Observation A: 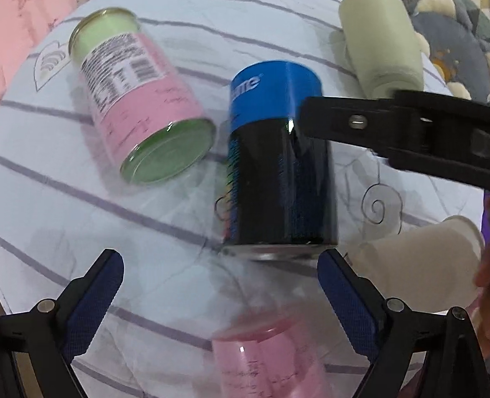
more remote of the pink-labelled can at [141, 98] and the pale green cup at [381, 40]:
pale green cup
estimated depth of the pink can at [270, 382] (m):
0.100
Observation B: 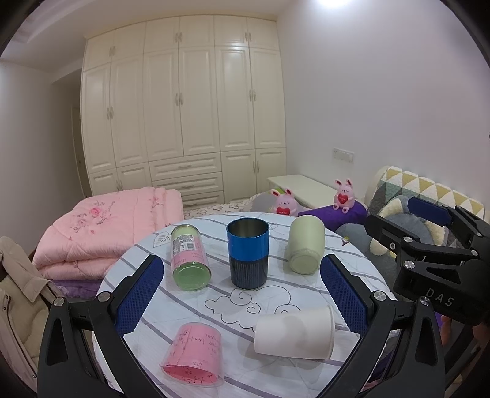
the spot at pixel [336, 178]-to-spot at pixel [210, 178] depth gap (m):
0.660
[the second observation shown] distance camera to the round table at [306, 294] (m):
0.271
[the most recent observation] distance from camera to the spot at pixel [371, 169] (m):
1.056
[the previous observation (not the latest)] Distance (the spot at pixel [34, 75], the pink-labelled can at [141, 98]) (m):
0.196
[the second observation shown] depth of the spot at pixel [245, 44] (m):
1.627
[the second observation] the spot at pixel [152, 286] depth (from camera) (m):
0.087
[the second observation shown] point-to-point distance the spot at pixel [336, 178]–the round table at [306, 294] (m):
1.407
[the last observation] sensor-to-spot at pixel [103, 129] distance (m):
1.559
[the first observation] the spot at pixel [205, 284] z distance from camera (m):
0.163
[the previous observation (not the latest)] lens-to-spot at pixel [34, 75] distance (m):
0.183
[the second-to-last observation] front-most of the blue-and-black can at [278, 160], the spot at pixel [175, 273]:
blue-and-black can at [278, 160]
